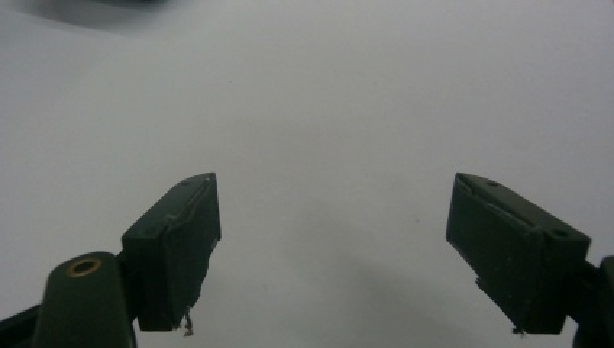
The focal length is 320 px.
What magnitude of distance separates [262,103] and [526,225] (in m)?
0.153

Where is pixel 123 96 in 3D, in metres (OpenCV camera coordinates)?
(-0.112, -0.048, 0.193)

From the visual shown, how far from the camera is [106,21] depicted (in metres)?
0.236

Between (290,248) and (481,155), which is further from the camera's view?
(481,155)

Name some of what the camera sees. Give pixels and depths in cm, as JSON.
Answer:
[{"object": "bare pale desk", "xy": [326, 109], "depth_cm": 18.9}]

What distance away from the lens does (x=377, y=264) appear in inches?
5.47

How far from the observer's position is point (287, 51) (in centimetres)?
21.9

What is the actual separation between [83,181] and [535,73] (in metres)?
0.280

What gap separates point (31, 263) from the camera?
136 millimetres

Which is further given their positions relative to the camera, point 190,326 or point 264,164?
point 264,164

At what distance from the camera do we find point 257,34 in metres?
0.230

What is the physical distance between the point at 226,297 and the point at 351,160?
3.56 inches

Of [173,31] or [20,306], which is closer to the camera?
[20,306]

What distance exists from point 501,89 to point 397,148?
0.292 feet

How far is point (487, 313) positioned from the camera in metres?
0.129

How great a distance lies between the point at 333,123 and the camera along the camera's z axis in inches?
7.17

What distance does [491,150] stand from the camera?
17.3 cm

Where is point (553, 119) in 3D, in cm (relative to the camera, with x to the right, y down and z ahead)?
(14.7, -3.2, 18.5)
